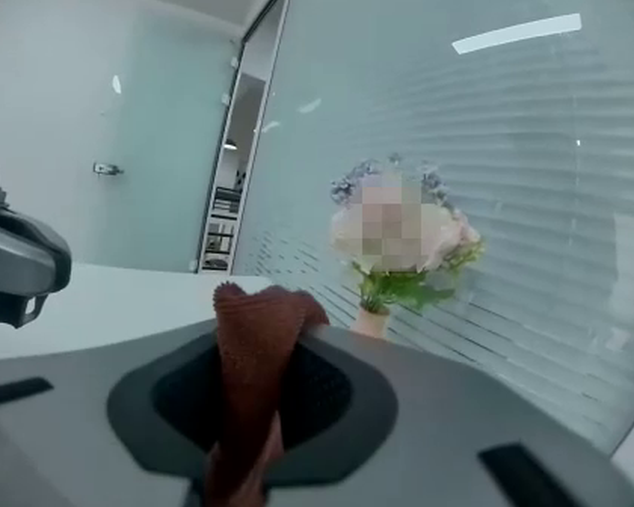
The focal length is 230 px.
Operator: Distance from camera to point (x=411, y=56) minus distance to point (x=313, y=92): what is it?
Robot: -243 millimeters
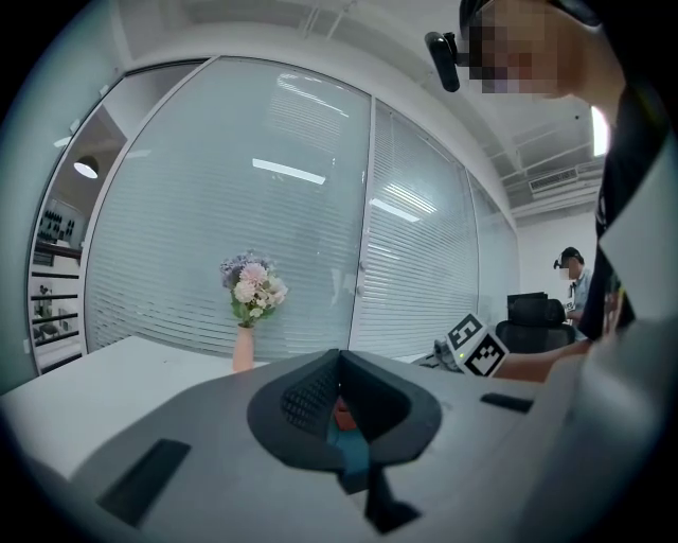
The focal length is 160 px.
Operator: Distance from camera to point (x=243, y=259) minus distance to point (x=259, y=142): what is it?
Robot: -153 millimeters
